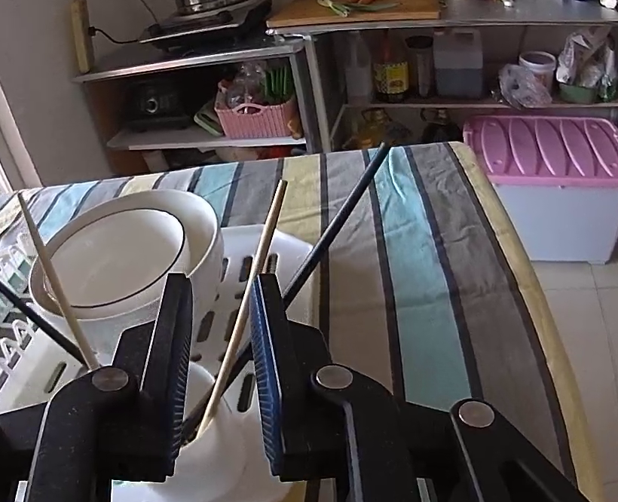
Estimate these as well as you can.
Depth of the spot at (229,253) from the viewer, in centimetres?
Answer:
41.6 centimetres
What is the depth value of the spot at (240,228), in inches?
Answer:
17.2 inches
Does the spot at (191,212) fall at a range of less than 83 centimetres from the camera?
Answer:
yes
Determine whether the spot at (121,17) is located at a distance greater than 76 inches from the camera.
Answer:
no
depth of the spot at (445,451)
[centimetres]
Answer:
7.5 centimetres
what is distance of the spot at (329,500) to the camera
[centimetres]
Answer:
24.2 centimetres
